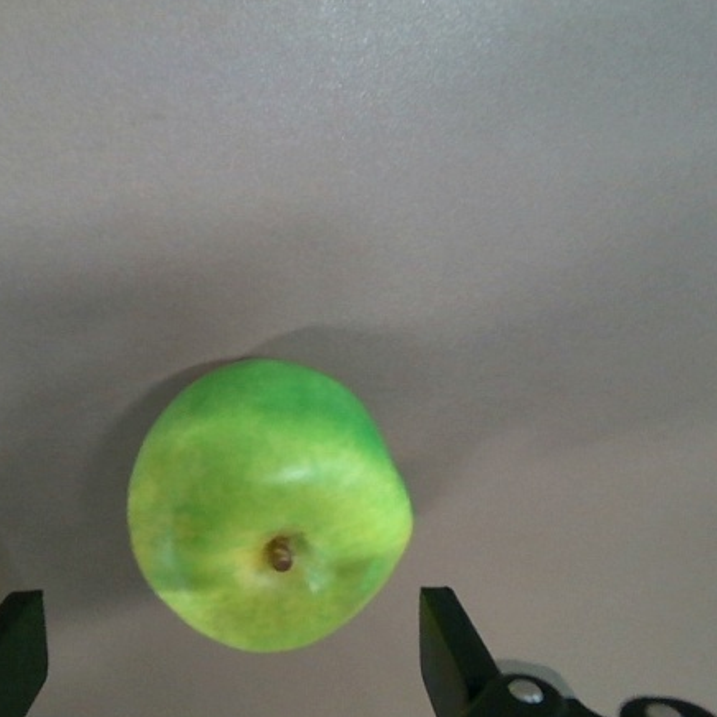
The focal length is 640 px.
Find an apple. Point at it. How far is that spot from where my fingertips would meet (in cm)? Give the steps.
Where the fingertips would meet: pixel (233, 601), depth ≈ 16.4 cm
Apple: pixel (273, 518), depth ≈ 15.8 cm
Forward = object depth - fingertip depth = 15.8 - 16.4 = -0.6 cm
Right of the fingertips ≈ 1.0 cm
Down from the fingertips ≈ -2.3 cm
Distance = √(forward² + right² + down²) = √((-0.6)² + 1.0² + (-2.3)²) = 2.6 cm
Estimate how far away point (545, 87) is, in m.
0.190
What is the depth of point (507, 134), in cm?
19.4
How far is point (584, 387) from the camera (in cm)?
22.3
